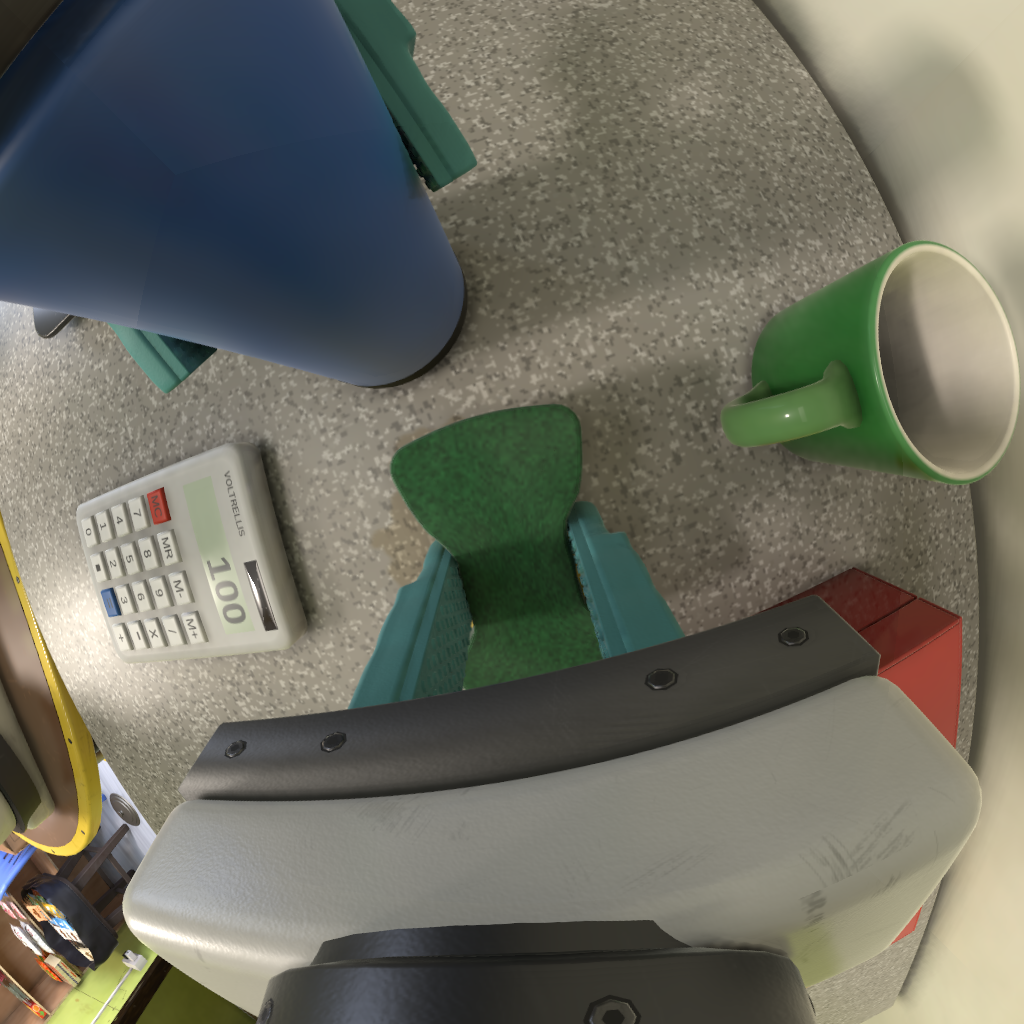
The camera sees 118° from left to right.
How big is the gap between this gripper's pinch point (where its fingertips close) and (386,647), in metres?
0.08

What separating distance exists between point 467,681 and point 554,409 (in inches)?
3.88

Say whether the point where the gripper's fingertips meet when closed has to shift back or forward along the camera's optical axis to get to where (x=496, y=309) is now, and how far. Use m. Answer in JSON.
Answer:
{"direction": "forward", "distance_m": 0.019}

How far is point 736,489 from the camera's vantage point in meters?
0.21

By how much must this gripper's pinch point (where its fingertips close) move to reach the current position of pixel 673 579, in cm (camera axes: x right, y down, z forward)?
(7.1, 1.7, 3.3)

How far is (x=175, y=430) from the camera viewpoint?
0.718ft

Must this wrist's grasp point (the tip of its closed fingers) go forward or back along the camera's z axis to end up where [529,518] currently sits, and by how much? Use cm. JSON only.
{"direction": "back", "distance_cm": 2.5}

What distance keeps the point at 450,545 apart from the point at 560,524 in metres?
0.04

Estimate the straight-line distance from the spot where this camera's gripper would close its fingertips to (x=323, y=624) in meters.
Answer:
0.11

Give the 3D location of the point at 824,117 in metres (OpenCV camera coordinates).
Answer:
(0.175, -0.221, 0.177)

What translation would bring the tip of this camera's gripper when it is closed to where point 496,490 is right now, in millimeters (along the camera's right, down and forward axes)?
(-7, -21, -26)

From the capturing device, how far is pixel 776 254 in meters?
0.19

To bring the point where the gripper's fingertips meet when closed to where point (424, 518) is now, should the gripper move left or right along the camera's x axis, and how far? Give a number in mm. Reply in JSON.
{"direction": "left", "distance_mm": 31}

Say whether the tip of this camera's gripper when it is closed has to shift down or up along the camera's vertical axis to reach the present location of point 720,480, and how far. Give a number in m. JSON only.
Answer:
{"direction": "up", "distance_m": 0.028}

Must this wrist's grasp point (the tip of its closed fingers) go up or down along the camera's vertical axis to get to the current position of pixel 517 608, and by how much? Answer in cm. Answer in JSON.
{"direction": "down", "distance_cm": 1.9}

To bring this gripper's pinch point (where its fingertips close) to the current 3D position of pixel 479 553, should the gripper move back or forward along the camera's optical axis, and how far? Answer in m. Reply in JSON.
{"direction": "back", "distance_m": 0.023}

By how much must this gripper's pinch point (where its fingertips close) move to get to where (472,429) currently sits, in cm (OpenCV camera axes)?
(-1.5, -4.0, -2.9)

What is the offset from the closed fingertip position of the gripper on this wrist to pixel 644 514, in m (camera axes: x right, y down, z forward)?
(0.056, -0.013, 0.030)

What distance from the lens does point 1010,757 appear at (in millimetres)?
193

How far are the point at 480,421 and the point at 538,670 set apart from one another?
3.47 inches
